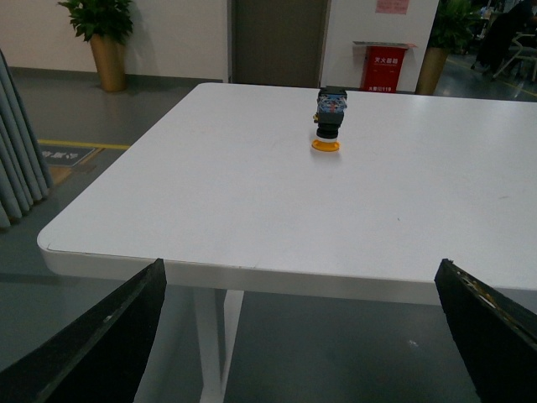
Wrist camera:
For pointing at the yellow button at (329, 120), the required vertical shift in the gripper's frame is down.
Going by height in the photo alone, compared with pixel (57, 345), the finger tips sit higher.
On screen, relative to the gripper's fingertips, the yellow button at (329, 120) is higher.
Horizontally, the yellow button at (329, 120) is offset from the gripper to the right.
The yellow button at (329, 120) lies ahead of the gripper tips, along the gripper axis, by 37 cm.
